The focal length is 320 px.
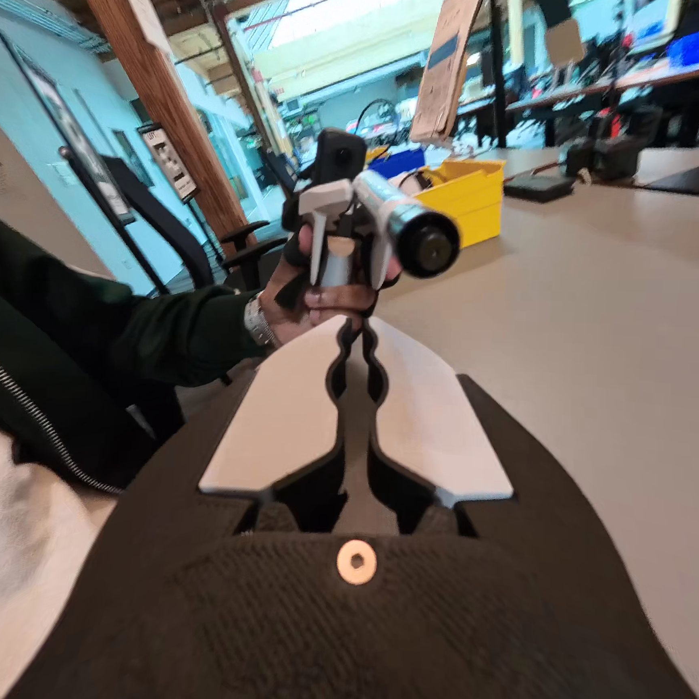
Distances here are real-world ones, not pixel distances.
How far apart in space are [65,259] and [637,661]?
4397mm

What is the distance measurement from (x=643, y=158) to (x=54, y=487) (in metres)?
0.931

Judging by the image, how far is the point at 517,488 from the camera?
0.066 m

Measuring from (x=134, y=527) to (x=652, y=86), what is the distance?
2.455m

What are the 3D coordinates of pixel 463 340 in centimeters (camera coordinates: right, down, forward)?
(11.2, -1.0, 31.2)

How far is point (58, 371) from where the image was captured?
285 mm

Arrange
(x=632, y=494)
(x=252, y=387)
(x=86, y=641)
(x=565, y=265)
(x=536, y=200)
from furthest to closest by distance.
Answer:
(x=536, y=200), (x=565, y=265), (x=632, y=494), (x=252, y=387), (x=86, y=641)

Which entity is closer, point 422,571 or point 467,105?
point 422,571

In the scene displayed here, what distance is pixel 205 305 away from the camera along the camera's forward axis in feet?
1.186

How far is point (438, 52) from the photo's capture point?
1076 millimetres

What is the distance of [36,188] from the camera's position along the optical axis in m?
3.025

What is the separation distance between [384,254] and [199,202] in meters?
1.842

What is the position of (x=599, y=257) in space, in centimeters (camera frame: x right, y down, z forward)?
(28.2, -10.4, 35.3)

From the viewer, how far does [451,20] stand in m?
1.012

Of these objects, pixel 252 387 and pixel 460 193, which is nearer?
pixel 252 387

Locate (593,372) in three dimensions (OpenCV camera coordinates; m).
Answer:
(0.180, 0.017, 0.234)

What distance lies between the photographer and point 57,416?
0.889 feet

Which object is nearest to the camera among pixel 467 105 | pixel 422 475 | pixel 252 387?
pixel 422 475

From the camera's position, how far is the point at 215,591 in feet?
0.160

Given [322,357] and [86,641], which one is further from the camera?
[322,357]

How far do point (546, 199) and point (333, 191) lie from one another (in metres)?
0.532

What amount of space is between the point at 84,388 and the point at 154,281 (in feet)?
2.039

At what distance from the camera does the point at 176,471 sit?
70 millimetres
